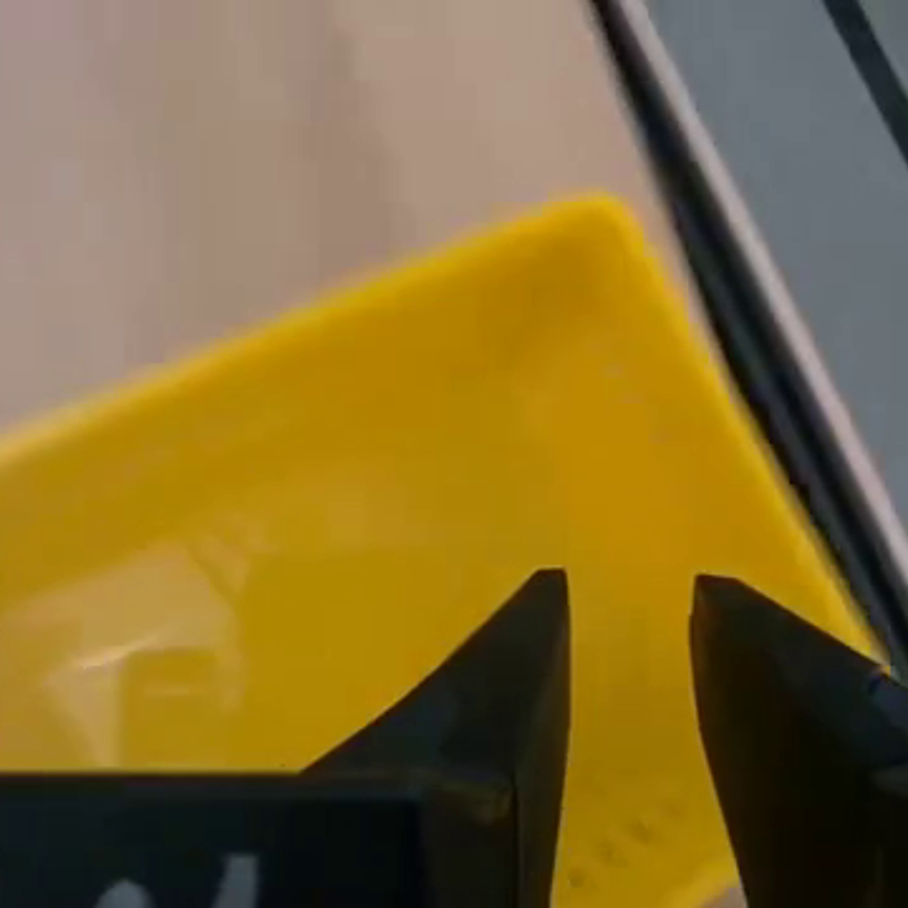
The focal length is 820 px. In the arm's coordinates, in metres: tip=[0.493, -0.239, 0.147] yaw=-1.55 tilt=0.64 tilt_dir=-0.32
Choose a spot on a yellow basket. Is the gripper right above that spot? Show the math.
Yellow basket: pixel (177, 576)
Spot straight below the gripper: (502, 627)
Error right in the image: about -0.076 m
Error up in the image: about 0.010 m
Image right, in the arm's axes = (cos(yaw), sin(yaw)) = (cos(-1.55), sin(-1.55)) = (0.021, -1.000)
Image up, in the arm's axes = (-sin(yaw), cos(yaw)) = (1.000, 0.021)
Move = error right * image right + error up * image up = -0.076 * (0.021, -1.000) + 0.010 * (1.000, 0.021) = (0.008, 0.076) m
New position = tip + move = (0.493, -0.239) + (0.008, 0.076) = (0.501, -0.163) m
Distance to move = sqrt(0.008^2 + 0.076^2) = 0.076 m
Lined up (within 0.02 m)? 0.076 >= 0.02, so no
